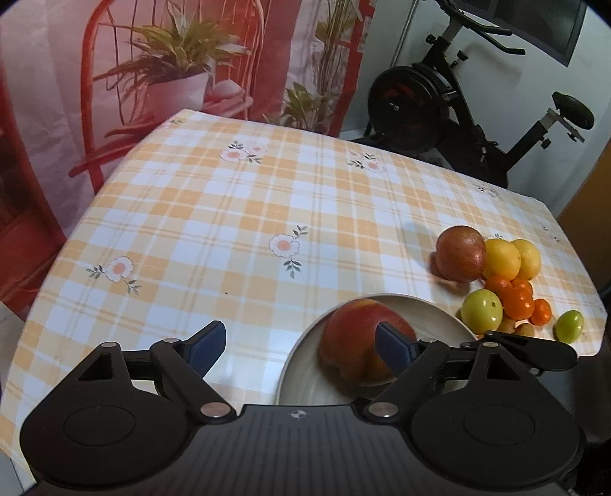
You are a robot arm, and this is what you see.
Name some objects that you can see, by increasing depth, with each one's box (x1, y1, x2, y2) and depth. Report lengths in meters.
1. red apple: [318, 299, 415, 385], 0.176 m
2. green fruit: [461, 289, 503, 335], 0.233 m
3. brown round fruit: [514, 322, 535, 337], 0.243 m
4. brown round fruit: [496, 315, 516, 334], 0.244 m
5. brown round fruit: [435, 225, 486, 283], 0.264 m
6. yellow lemon: [483, 238, 521, 280], 0.276 m
7. yellow lemon: [511, 239, 541, 280], 0.284 m
8. potted green plant: [93, 2, 248, 122], 0.403 m
9. black exercise bike: [355, 0, 594, 187], 1.158 m

